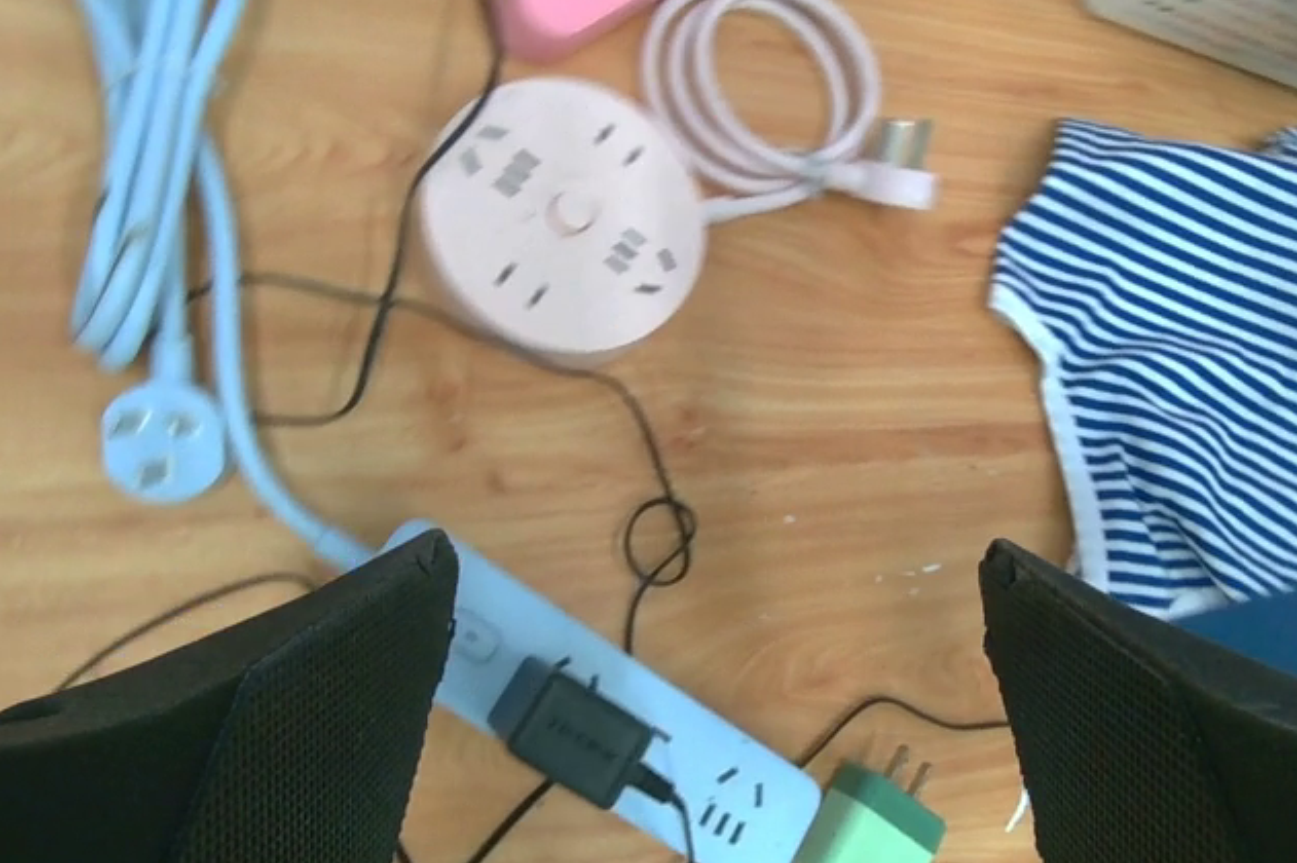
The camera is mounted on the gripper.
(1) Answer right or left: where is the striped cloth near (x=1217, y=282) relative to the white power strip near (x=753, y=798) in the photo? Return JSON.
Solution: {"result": "right"}
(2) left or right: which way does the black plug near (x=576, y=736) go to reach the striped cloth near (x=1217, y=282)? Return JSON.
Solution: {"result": "right"}
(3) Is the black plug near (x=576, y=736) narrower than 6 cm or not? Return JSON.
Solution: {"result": true}
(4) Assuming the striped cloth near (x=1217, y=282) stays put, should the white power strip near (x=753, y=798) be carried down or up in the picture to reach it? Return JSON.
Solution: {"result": "up"}
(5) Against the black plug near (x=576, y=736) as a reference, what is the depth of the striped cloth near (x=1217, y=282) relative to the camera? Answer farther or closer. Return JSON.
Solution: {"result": "farther"}
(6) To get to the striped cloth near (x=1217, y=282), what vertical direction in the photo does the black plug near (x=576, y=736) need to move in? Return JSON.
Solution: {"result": "up"}
